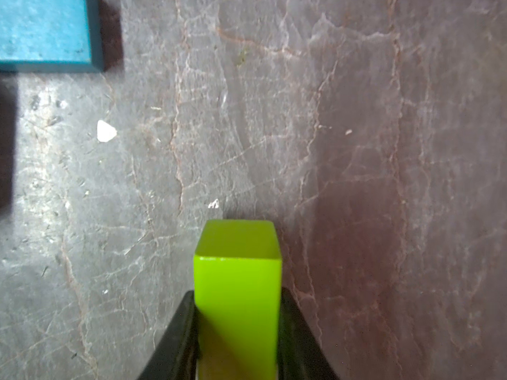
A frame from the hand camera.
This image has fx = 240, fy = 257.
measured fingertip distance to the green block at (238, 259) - 0.028 metres
